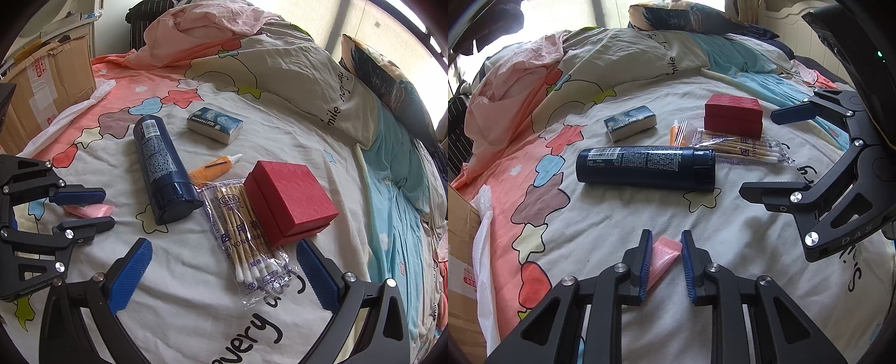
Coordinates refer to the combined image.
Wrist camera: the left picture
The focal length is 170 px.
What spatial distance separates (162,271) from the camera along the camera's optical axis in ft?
0.38

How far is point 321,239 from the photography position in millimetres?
157

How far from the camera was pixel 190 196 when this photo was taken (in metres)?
0.14

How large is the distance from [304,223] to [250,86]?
0.33 m

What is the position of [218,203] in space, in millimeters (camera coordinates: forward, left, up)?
(154, 6, -11)

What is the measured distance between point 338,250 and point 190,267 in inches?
6.12

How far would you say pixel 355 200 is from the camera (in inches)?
7.78

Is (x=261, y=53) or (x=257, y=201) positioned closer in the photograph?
(x=257, y=201)

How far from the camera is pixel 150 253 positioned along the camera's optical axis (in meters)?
0.10

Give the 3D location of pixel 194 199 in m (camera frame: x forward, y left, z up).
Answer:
(0.136, 0.024, -0.007)

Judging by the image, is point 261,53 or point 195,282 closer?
point 195,282

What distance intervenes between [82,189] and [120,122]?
0.14 m

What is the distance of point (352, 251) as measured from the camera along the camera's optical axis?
14.2cm

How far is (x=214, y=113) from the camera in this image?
216 mm

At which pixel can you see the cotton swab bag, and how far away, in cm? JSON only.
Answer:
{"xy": [246, 237], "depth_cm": 13.0}

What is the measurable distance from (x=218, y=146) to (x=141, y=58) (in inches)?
16.10

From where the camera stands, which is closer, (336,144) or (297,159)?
(297,159)

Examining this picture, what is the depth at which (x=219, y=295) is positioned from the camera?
113 millimetres
